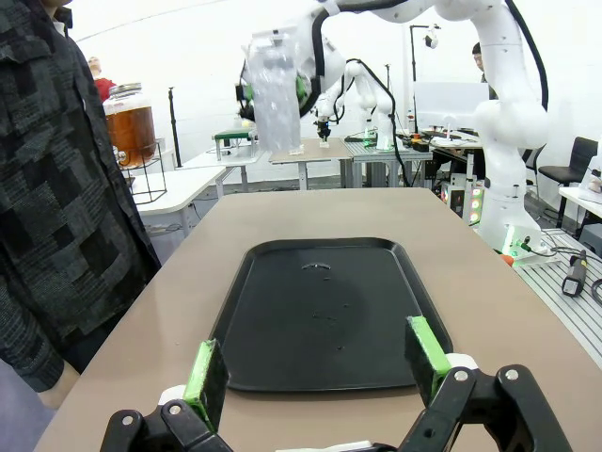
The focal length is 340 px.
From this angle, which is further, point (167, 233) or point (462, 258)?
point (167, 233)

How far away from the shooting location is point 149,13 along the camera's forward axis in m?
2.953

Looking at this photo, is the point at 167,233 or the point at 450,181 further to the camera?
the point at 167,233

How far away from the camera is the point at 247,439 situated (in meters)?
0.255

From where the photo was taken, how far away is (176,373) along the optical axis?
332 millimetres

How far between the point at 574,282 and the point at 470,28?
3.345m

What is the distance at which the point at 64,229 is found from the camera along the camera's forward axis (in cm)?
39.8

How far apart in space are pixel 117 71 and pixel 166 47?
702 mm

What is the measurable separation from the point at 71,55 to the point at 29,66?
0.112 metres

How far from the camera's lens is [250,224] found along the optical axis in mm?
727

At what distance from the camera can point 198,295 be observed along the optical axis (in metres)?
0.479

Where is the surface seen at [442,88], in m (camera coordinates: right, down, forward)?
(1.010, -1.034, 2.165)

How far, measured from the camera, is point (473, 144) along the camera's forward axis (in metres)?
2.220

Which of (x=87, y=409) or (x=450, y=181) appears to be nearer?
(x=87, y=409)

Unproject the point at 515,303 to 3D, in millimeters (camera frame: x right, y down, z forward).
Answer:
(293, 98, 397)

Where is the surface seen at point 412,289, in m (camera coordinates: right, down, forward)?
(0.153, 0.080, 0.453)

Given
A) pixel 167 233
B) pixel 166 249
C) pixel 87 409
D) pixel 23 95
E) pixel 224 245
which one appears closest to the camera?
pixel 87 409

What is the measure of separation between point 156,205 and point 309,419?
2.702 feet

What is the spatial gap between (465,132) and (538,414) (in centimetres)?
289.0

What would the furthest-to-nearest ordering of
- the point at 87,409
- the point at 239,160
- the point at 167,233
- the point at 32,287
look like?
the point at 167,233 > the point at 239,160 > the point at 32,287 > the point at 87,409

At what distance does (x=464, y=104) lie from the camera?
2093 mm

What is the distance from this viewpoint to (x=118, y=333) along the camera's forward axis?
1.294 feet

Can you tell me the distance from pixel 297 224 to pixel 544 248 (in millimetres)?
664
